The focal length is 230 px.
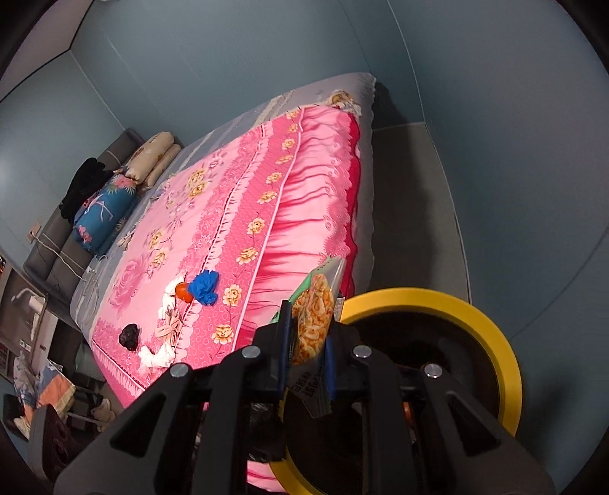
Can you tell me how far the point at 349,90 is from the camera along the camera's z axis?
0.93m

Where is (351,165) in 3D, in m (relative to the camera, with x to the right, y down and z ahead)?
(0.110, -0.198, 0.536)

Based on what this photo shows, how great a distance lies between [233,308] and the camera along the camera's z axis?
1.382ft

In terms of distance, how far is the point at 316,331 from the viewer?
0.326 feet

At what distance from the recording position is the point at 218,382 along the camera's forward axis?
62 mm

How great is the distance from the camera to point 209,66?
124.1 centimetres

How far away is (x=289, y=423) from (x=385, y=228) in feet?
2.87

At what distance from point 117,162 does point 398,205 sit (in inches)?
99.31

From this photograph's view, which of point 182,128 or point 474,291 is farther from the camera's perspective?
point 182,128

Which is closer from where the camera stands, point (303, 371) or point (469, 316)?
point (303, 371)

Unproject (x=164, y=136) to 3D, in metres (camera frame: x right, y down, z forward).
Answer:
(-1.310, -1.028, 1.702)

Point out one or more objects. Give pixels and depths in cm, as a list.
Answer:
- grey floor strip (411, 190): 101.9 cm
- bin (491, 328): 16.5 cm
- pink floral bed (236, 198): 64.8 cm
- black wad (129, 335): 47.7 cm
- green snack wrapper (314, 316): 10.3 cm
- blue wad (204, 288): 46.2 cm

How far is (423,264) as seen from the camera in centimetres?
79.1

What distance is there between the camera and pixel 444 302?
0.21 metres

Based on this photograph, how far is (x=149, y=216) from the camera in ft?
3.39

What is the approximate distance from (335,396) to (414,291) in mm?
189

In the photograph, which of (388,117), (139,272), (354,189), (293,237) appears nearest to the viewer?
(293,237)

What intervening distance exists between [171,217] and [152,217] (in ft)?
0.86
